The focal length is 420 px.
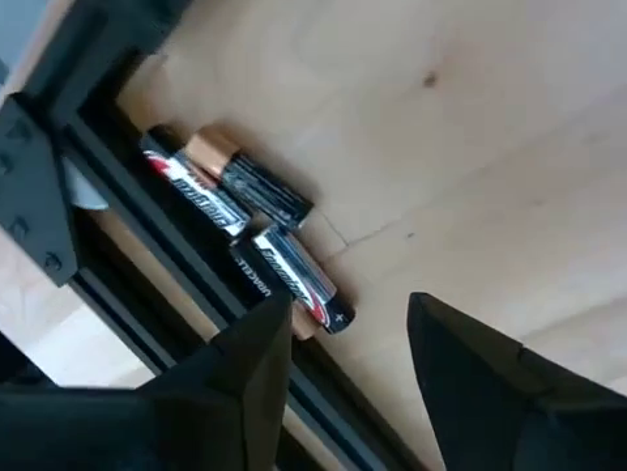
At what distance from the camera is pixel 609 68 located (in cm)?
11.5

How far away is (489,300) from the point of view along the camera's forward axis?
15.5cm

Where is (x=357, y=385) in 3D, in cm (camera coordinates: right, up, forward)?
(2.0, -6.8, 19.3)

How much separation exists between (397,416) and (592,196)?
12.3cm

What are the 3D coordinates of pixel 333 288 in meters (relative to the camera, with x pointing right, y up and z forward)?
(0.008, -0.021, 0.167)

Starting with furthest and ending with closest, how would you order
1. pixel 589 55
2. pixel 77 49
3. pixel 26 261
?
pixel 26 261 → pixel 77 49 → pixel 589 55

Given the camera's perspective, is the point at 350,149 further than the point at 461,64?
Yes

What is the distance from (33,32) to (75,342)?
167mm

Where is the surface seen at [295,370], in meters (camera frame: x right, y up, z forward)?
(-0.007, -0.055, 0.172)

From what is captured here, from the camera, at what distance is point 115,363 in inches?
9.42

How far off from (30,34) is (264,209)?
11.7 cm

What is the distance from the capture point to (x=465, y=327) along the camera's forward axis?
0.276 ft

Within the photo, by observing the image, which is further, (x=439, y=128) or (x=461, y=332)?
(x=439, y=128)

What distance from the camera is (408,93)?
133mm

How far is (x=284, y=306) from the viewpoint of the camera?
99 mm

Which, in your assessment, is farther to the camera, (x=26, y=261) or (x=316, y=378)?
(x=26, y=261)

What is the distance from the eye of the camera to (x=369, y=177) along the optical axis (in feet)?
0.486

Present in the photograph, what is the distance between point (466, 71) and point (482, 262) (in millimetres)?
64

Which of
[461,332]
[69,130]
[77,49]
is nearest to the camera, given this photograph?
[461,332]

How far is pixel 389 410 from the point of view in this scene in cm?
19.4

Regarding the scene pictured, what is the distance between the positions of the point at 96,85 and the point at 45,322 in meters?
0.167

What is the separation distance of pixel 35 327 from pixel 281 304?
0.224m

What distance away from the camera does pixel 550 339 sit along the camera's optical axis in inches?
6.10
